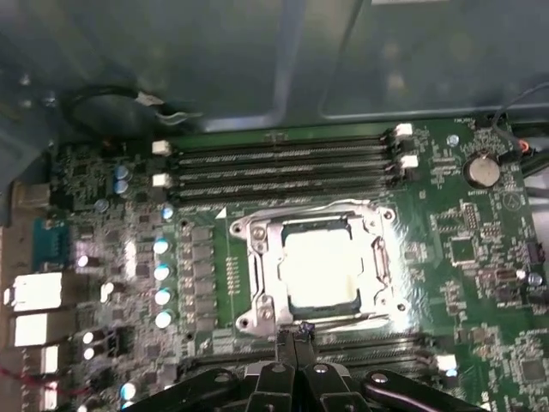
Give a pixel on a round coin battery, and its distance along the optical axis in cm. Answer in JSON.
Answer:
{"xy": [482, 170], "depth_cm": 21.9}

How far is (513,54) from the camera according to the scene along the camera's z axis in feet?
0.547

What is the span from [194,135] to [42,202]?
0.095 meters

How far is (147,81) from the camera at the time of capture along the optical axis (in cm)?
16.7

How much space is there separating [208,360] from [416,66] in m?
0.194

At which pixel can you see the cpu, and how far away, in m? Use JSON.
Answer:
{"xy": [321, 268], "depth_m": 0.202}

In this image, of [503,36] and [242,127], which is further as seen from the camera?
[242,127]

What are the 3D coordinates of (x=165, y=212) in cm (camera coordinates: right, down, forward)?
(-6.5, 0.1, 20.4)

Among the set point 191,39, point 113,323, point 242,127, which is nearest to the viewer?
point 191,39

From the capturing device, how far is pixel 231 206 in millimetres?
214

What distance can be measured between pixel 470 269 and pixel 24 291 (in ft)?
0.837

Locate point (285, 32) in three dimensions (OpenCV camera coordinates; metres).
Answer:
(0.005, -0.074, 0.139)

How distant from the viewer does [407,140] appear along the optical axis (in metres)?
0.209

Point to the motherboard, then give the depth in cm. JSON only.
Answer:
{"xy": [464, 248], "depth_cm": 21.6}

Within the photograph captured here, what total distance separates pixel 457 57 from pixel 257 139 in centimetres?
11.9

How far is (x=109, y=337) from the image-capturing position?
188 mm

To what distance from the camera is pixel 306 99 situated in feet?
0.643

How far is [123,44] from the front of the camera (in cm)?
14.0

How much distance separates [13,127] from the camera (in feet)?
0.481

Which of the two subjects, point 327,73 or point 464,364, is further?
point 464,364
